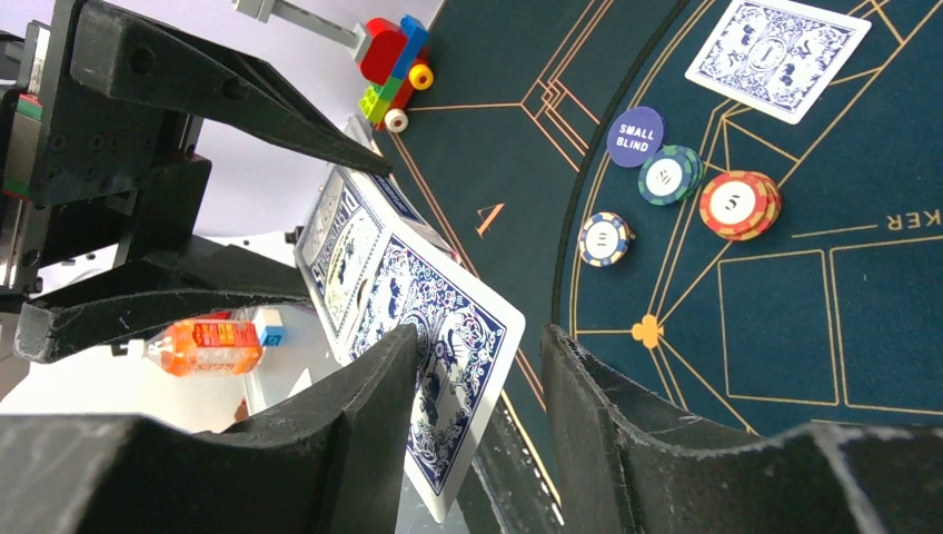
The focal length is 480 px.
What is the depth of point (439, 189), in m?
0.560
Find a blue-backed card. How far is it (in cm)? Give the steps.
Position in the image: (771, 58)
Opposite edges: (717, 24), (835, 75)
Apparent size = sqrt((835 - 717)^2 + (75 - 24)^2) = 129 px
Real size ≈ 8.6 cm
Depth = focal length * real size / apparent size = 480 * 8.6 / 129 = 32.0 cm
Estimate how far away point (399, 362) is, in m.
0.115
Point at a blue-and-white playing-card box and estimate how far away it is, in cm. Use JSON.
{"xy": [384, 280], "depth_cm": 17.4}
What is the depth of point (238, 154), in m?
0.689
